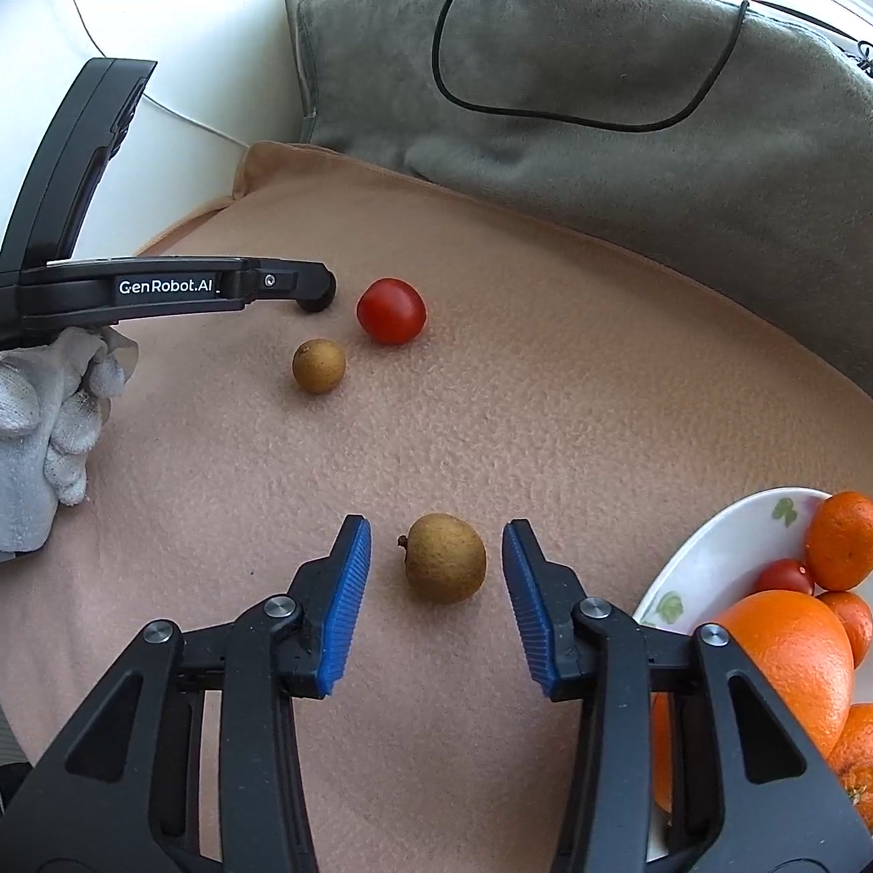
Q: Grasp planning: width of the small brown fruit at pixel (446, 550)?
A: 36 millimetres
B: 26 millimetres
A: B
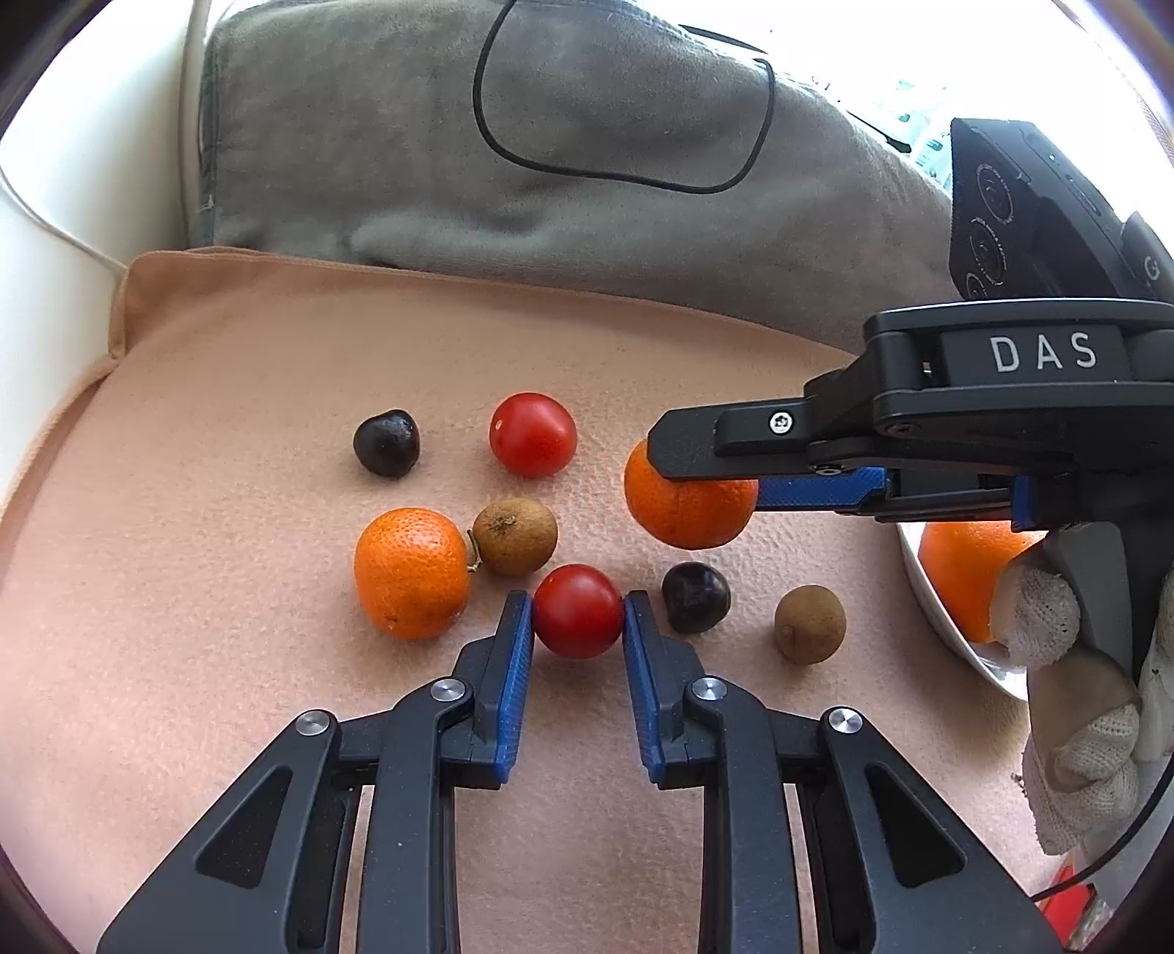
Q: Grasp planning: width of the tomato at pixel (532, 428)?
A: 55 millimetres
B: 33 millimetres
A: B
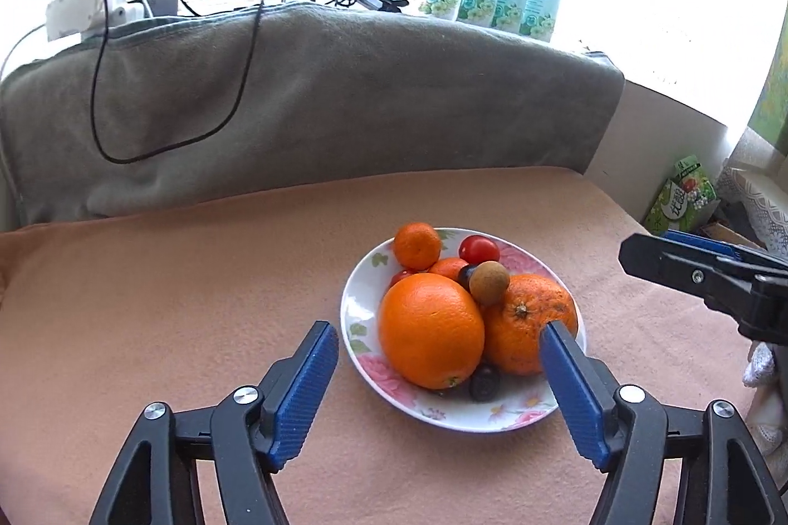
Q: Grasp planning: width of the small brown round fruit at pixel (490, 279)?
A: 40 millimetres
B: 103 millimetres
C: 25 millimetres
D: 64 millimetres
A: C
